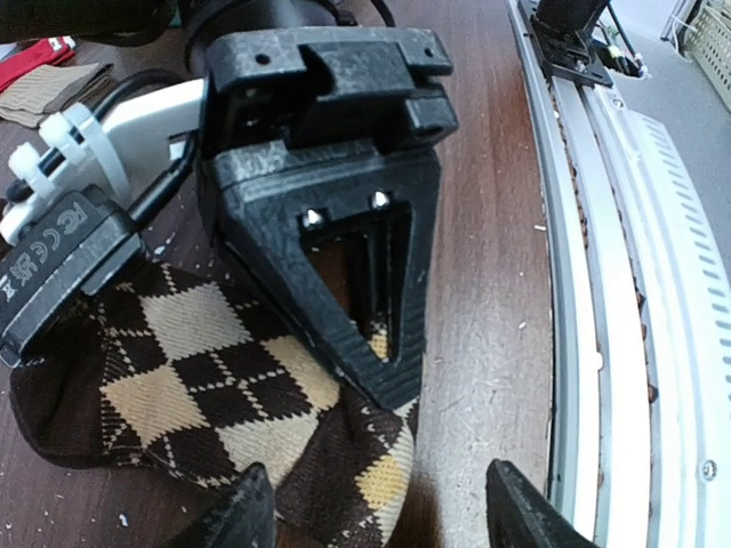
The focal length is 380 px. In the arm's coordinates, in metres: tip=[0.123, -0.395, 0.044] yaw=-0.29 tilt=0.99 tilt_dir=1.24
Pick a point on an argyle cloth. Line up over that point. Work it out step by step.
Argyle cloth: pixel (171, 373)
Spot straight below the gripper: (377, 483)
Offset right in the picture: about -0.077 m
Offset up in the picture: about 0.033 m
Picture right, in the arm's axes = (cos(yaw), sin(yaw)) = (cos(-0.29), sin(-0.29)) = (0.958, -0.286)
Picture up, in the arm's axes = (-sin(yaw), cos(yaw)) = (0.286, 0.958)
Move = offset right * picture right + offset up * picture up = -0.077 * (0.958, -0.286) + 0.033 * (0.286, 0.958) = (-0.064, 0.054) m
Target = tip + move = (0.123, -0.395) + (-0.064, 0.054) = (0.059, -0.341) m
Length of the move = sqrt((-0.064)^2 + 0.054^2) = 0.084 m
Lined up before the move (within 0.02 m)? 0.084 >= 0.02, so no
